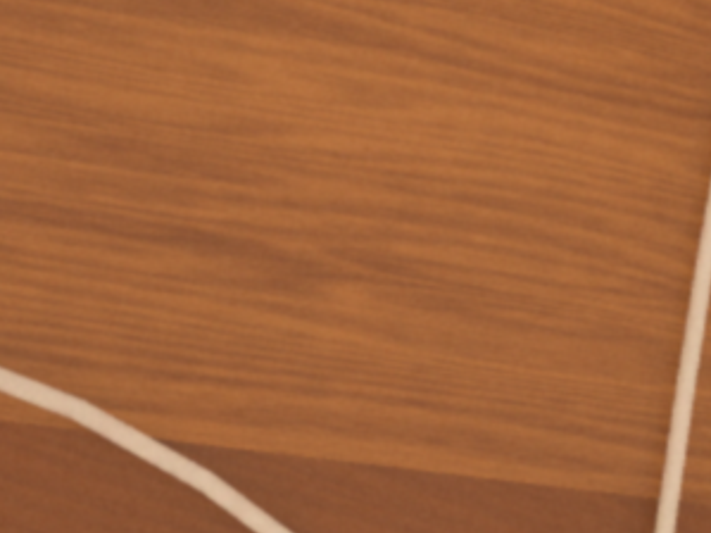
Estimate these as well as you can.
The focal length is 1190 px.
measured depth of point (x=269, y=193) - 292 millimeters
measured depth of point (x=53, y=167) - 281 millimeters
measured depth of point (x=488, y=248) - 303 millimeters
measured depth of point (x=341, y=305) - 292 millimeters
